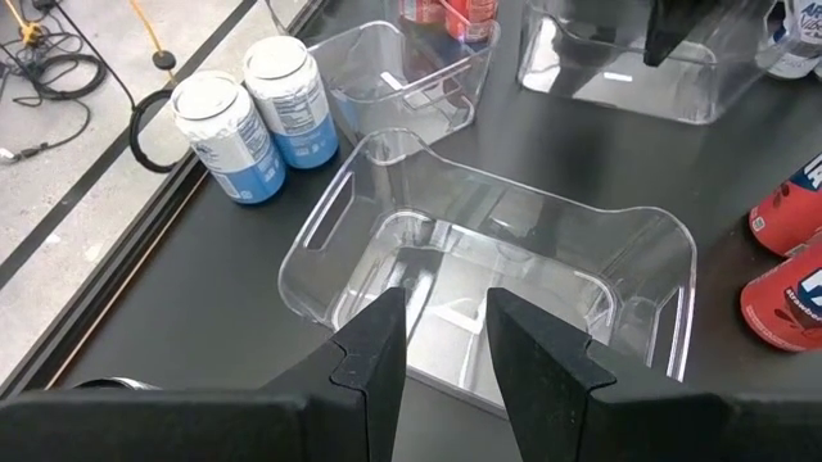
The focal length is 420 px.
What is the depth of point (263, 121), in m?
0.386
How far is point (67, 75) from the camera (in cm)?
180.3
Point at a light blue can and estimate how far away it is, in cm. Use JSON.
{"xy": [284, 82], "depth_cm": 35.3}
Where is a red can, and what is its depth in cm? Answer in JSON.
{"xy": [786, 218], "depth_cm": 35.5}
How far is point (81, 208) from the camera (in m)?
1.455
